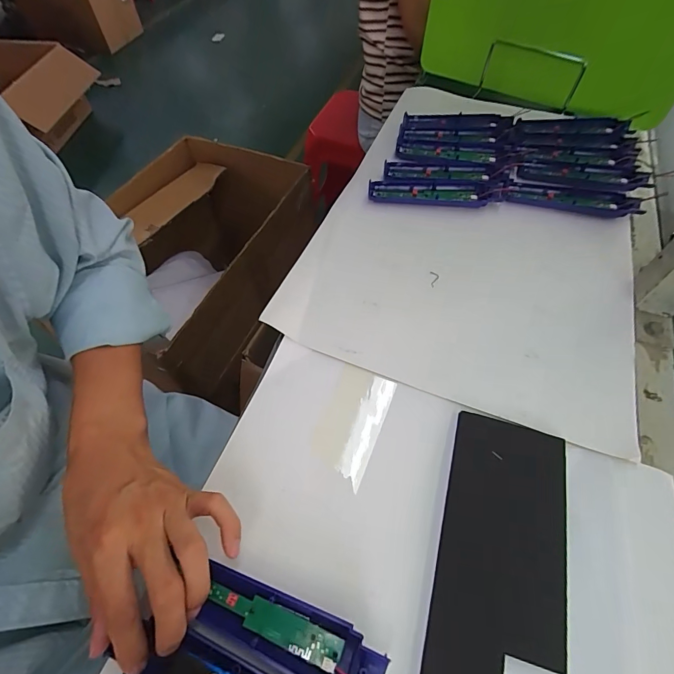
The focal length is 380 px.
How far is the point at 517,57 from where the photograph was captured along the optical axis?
67.6 cm

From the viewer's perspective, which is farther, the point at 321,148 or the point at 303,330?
the point at 321,148

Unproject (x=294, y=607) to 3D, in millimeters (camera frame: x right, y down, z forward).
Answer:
(-30, 189, 267)

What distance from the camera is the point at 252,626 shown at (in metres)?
0.262

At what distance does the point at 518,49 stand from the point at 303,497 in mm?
805

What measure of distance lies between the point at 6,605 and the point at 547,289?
0.564 meters

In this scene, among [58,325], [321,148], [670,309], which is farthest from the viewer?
[321,148]

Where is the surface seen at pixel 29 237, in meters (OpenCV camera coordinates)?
(-0.211, -0.069, 0.262)

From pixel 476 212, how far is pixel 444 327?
0.193 metres

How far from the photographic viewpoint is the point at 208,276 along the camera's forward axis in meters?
1.012

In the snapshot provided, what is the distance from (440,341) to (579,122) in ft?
1.717

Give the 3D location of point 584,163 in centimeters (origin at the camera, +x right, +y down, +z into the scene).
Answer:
(36.6, -25.7, 56.3)

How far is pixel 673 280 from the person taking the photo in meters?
0.388

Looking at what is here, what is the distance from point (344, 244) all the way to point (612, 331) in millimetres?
309

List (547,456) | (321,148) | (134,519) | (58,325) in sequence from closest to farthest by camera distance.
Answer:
(134,519)
(58,325)
(547,456)
(321,148)

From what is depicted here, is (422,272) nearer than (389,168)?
Yes

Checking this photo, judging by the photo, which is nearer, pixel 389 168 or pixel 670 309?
pixel 670 309

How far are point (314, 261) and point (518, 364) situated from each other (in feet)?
0.812

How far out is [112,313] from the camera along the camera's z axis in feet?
1.106

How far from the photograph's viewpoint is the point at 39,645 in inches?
11.15

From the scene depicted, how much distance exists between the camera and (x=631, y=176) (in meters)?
0.547

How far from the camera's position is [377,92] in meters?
0.934

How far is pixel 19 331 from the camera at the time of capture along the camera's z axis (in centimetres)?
28.8
